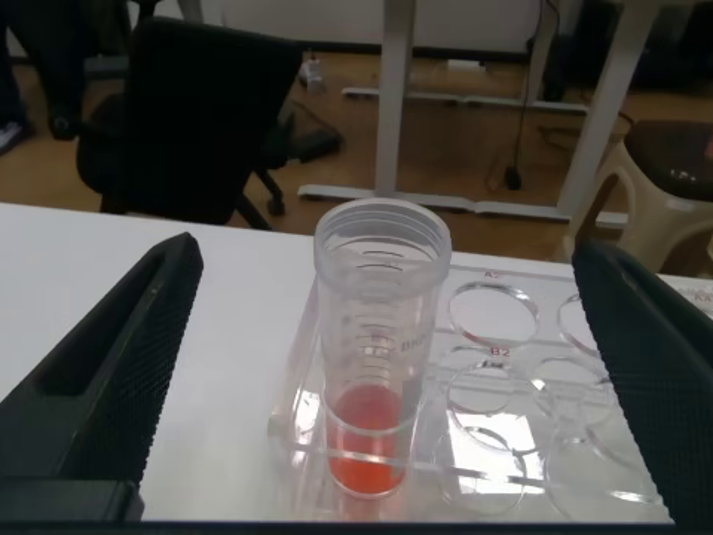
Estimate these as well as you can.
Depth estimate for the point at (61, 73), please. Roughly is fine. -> Roughly 0.78 m.
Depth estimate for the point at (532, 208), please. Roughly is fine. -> Roughly 1.58 m.
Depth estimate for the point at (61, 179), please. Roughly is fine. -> Roughly 1.73 m.
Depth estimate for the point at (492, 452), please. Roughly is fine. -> Roughly 0.19 m.
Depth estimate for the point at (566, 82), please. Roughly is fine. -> Roughly 2.42 m.
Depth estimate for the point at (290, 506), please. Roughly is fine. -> Roughly 0.18 m.
